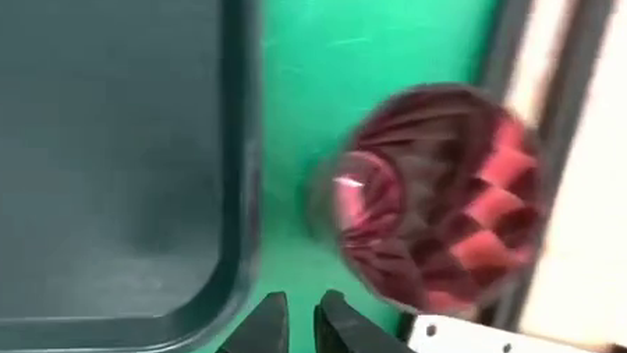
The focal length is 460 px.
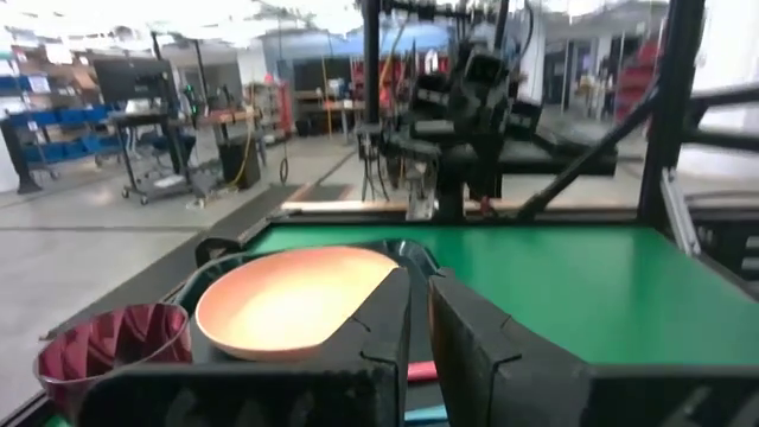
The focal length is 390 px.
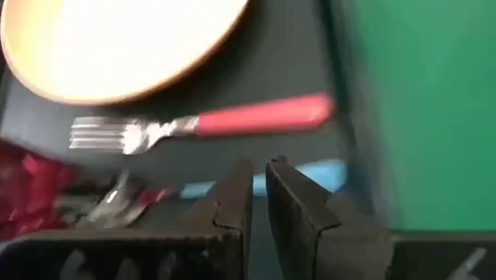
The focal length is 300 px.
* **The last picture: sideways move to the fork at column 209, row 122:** 3 cm left
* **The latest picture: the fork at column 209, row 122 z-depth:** 25 cm
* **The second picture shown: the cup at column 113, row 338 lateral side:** left
